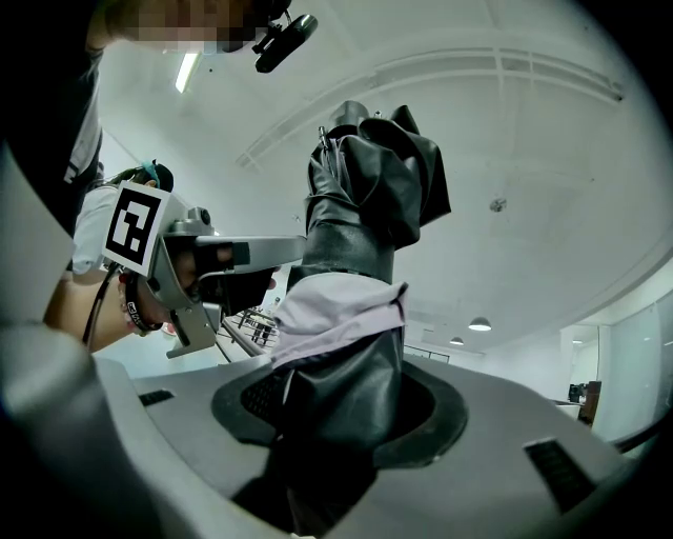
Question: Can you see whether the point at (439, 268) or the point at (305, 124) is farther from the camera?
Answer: Given the point at (439, 268) and the point at (305, 124), the farther one from the lens is the point at (439, 268).

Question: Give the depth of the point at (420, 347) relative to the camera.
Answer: The camera depth at the point at (420, 347) is 19.7 feet.

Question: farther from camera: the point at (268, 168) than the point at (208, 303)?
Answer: Yes.

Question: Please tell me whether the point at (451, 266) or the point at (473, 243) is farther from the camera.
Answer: Comparing the point at (473, 243) and the point at (451, 266), the more distant object is the point at (451, 266).

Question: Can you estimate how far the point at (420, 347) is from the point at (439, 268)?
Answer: The vector from the point at (439, 268) to the point at (420, 347) has a length of 14.3 feet.

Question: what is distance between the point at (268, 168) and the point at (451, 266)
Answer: Going straight from the point at (268, 168) to the point at (451, 266) covers 14.4 feet.

